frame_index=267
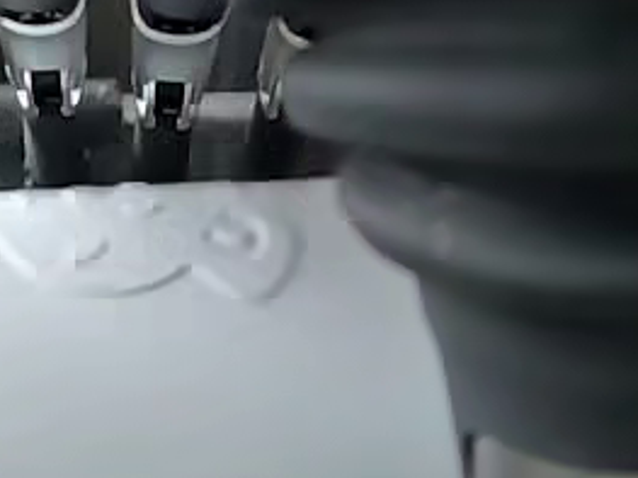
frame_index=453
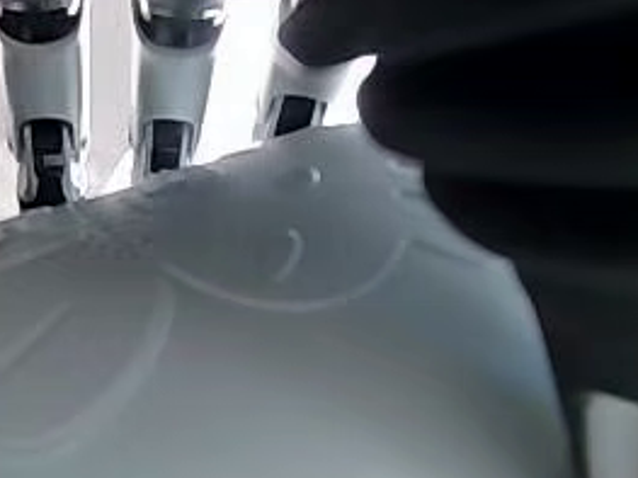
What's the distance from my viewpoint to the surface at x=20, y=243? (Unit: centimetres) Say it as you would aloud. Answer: ten centimetres
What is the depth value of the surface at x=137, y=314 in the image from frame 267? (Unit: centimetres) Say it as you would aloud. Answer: nine centimetres
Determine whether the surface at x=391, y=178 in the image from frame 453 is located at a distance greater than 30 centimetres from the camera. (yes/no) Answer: no
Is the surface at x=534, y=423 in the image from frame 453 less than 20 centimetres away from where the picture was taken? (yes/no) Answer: yes
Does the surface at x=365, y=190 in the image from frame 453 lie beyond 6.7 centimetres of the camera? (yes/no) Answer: yes
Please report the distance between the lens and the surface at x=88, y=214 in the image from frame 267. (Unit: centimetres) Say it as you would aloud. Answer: ten centimetres
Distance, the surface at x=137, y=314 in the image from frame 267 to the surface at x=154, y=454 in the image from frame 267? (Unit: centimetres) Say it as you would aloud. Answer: two centimetres
